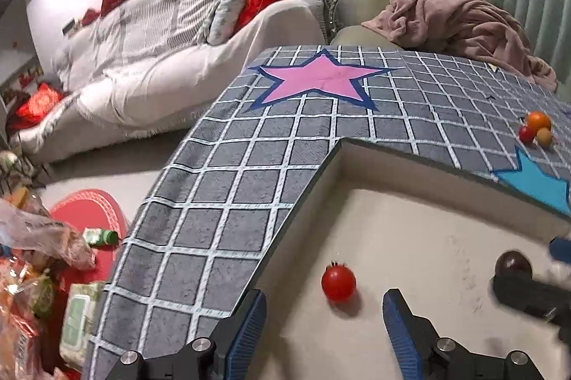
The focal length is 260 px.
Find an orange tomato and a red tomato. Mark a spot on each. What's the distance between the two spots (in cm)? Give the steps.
Orange tomato: pixel (535, 118), depth ≈ 24.4 cm
Red tomato: pixel (339, 282), depth ≈ 13.5 cm
Offset in the image plane ≈ 33.3 cm
Depth offset = 24.4 - 13.5 = 10.9 cm
Total distance = √(offset in the image plane² + depth offset²) = √(33.3² + 10.9²) = 35.0 cm
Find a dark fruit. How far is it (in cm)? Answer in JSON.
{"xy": [511, 262], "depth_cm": 13.1}
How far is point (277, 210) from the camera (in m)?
0.190
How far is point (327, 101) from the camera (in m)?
0.282
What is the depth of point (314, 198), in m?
0.163
